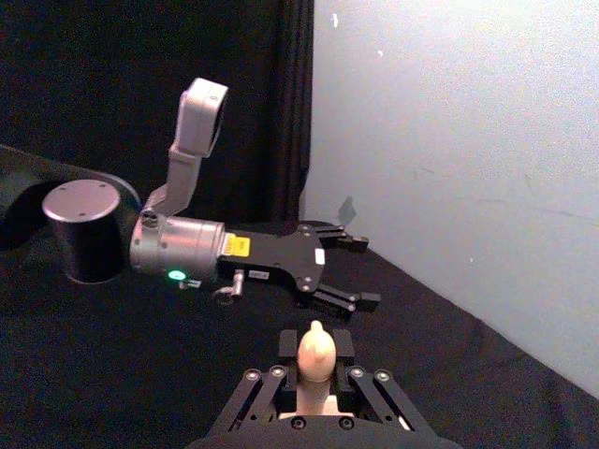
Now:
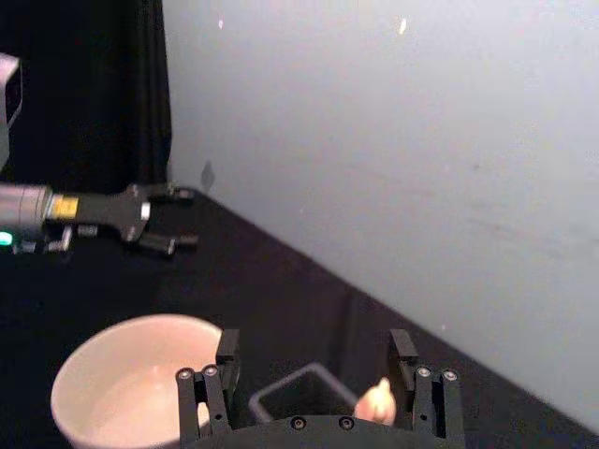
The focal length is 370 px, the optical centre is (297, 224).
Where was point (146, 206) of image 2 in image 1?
[320, 252]
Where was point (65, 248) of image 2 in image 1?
[237, 292]
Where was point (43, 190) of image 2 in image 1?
[219, 228]
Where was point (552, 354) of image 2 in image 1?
out of view
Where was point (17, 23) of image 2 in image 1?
[188, 64]
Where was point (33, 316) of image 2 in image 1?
[186, 356]
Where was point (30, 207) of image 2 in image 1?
[206, 245]
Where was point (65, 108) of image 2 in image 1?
[216, 139]
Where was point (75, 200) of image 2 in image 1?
[247, 240]
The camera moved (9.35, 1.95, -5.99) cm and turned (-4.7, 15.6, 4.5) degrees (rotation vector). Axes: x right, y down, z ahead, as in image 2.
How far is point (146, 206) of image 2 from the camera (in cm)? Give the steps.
Same point in image 1: (320, 252)
Lens distortion: small
With the camera's turn undone = (320, 252) rotated by (4.7, -15.6, -4.5) degrees = (219, 224)
Shift in x = 219 − 146 = 73 px
Pixels from centre = 219 − 297 = -78 px
Depth = (focal length × move right − pixels from centre × move ahead) ÷ shift = (370 × 9.35 − (-78) × (-5.99)) ÷ 73 = (3459.5 − 467.22) ÷ 73 = 2992.28 ÷ 73 = 41.0 cm
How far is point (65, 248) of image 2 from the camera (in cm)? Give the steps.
Same point in image 1: (237, 292)
Lens distortion: small
With the camera's turn undone = (237, 292) rotated by (4.7, -15.6, -4.5) degrees = (133, 274)
Shift in x = 133 − 65 = 68 px
Pixels from centre = 133 − 297 = -164 px
Depth = (focal length × move right − pixels from centre × move ahead) ÷ shift = (370 × 9.35 − (-164) × (-5.99)) ÷ 68 = (3459.5 − 982.36) ÷ 68 = 2477.14 ÷ 68 = 36.4 cm
